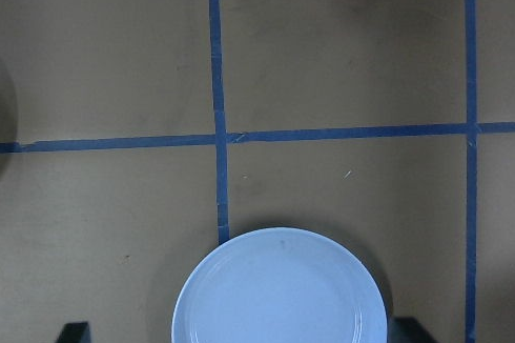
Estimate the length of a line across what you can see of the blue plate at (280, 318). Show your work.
Actual size ≈ 19.9 cm
Opposite edges: (172, 317), (386, 317)
Size in pixels = 386 - 172 = 214 px
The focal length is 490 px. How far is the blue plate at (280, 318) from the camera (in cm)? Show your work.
Depth = focal length * actual size / size in pixels = 490 * 19.9 / 214 = 45.6 cm
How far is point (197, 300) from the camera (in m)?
0.468
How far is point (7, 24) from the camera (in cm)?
45.7
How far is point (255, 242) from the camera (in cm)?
46.3
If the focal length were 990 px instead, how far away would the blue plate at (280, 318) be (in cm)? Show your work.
Depth = focal length * actual size / size in pixels = 990 * 19.9 / 214 = 92.1 cm
